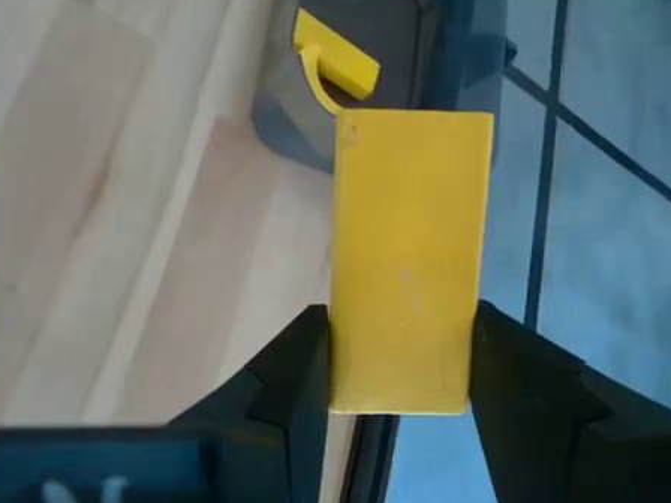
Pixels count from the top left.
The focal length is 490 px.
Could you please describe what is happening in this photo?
A gripper with two dark fingers is holding a plain yellow rectangular block. Behind it is a dark container with yellow items in it. The background is a light wooden surface on the left and a blue surface with dark lines on the right.
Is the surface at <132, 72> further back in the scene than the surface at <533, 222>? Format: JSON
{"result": false}
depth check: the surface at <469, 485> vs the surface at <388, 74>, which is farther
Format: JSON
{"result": "surface at <469, 485>"}
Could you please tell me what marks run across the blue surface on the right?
Dark crossing lines
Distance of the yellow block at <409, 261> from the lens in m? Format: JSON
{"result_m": 0.095}
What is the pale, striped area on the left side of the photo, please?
It is a wooden surface made of light-toned strips.
